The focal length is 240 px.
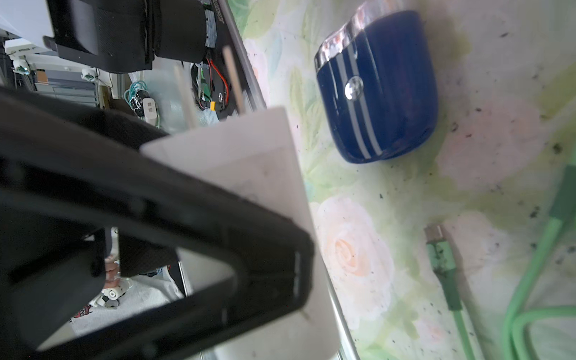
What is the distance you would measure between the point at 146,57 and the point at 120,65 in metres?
0.03

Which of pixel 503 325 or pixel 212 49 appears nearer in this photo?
pixel 503 325

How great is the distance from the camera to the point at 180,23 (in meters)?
0.26

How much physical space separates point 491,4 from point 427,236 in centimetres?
10.1

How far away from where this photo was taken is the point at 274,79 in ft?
0.76

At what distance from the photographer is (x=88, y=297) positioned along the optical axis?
0.08 m

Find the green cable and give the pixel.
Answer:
[534,264]

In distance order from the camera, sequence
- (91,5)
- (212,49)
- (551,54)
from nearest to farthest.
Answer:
(551,54)
(91,5)
(212,49)

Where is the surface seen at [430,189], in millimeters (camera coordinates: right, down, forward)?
(77, 5, 132)

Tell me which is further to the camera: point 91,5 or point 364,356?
point 91,5

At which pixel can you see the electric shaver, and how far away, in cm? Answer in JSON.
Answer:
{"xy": [378, 92], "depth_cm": 11.8}

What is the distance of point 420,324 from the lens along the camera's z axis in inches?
5.60

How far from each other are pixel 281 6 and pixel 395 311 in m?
0.24

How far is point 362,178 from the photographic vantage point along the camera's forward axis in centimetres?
16.6

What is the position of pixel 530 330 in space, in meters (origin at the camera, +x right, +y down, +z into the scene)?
(0.107, 0.062, 0.105)

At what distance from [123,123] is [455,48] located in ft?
0.52

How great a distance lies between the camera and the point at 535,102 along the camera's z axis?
3.94 inches

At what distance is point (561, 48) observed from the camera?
0.309 ft

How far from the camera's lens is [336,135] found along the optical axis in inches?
5.47
